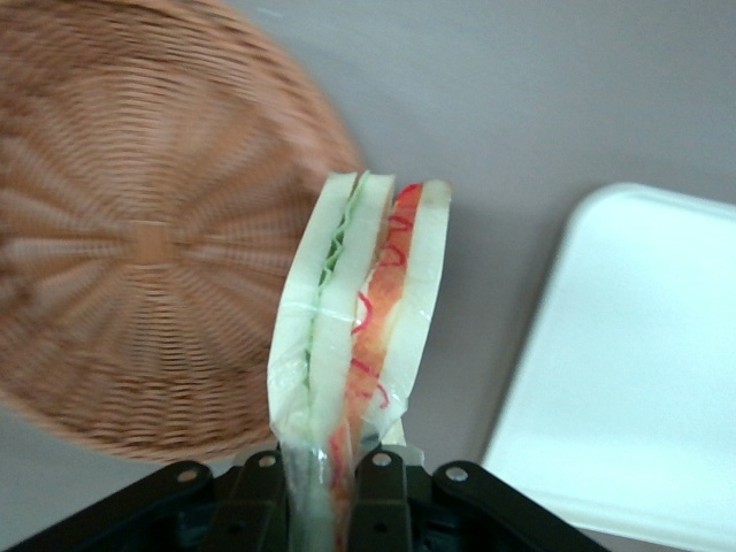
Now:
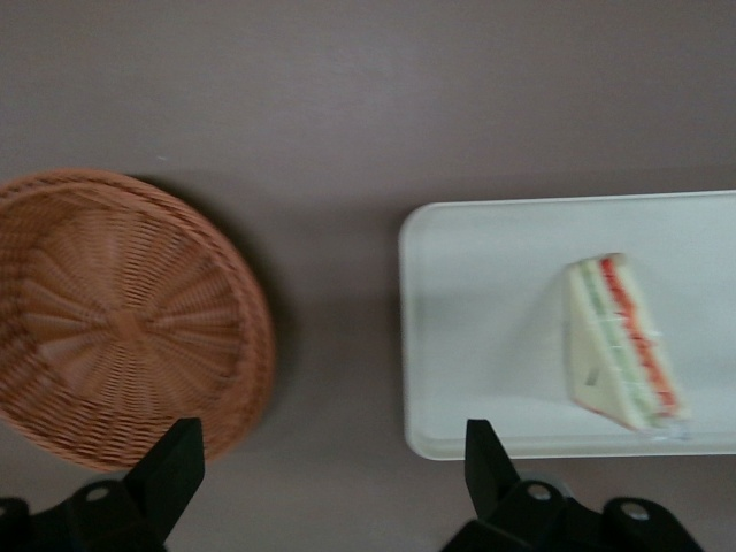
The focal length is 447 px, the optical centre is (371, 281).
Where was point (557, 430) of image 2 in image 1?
[661, 506]
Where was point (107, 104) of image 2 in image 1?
out of view
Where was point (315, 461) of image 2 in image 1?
hidden
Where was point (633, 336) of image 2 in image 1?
out of view
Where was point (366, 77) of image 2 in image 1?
out of view
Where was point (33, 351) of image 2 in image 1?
[1, 247]
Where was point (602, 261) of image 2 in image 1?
out of view
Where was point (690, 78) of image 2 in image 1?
out of view
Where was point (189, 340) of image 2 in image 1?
[230, 285]
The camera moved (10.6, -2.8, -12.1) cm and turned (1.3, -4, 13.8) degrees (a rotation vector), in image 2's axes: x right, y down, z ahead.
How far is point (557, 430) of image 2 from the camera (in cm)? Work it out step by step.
Match in image 1: (661, 506)
Lens distortion: small
Without the rotation = (661, 506) rotated by (-1.3, 4, -13.8) degrees = (761, 447)
Parallax in x = 761 - 557 = 204 px
Pixels from centre = 761 - 371 = 390 px
Depth = (focal length * move right - pixels from centre * move ahead) / parallax = (447 * 10.6 - 390 * (-12.1)) / 204 = (4738.2 - (-4719)) / 204 = 9457.2 / 204 = 46.4 cm
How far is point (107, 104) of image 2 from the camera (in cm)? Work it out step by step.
Match in image 1: out of view, so can't triangulate
Estimated depth ≈ 38.2 cm
